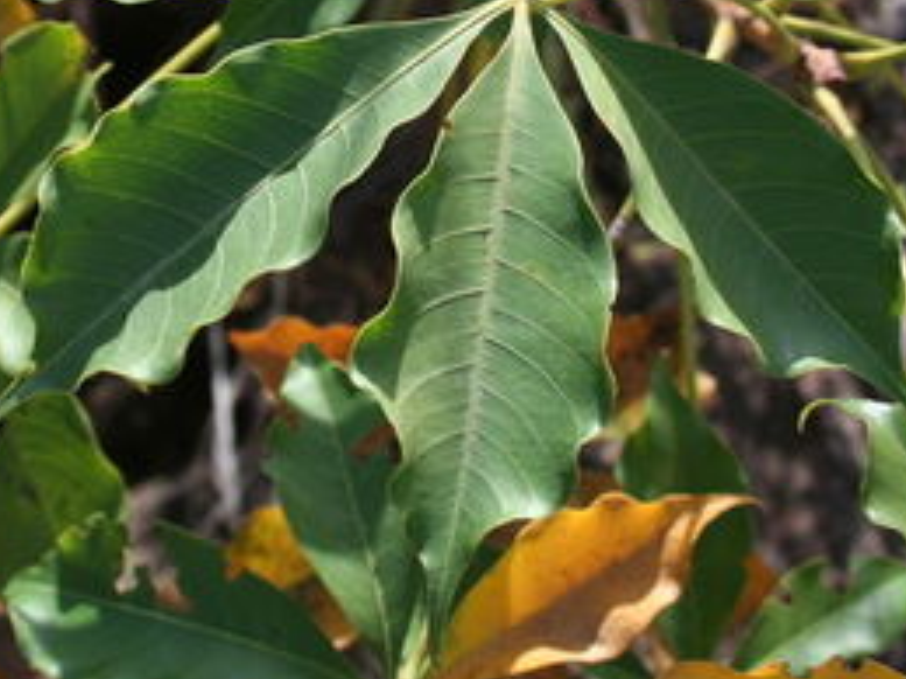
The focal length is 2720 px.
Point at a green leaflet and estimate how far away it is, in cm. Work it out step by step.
Location: (494, 316)
Edge pixels: (439, 624), (522, 22)
Span in pixels = √((522 − 439)² + (624 − 22)²) = 608 px
Physical span ≈ 10.6 cm
Distance from the camera = focal length × physical span / span in pixels = 2720 × 10.6 / 608 = 47.4 cm
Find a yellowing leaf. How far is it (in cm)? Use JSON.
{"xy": [575, 586], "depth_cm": 52.4}
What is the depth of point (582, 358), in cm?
47.1
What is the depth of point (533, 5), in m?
0.509
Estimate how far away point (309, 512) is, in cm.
54.3
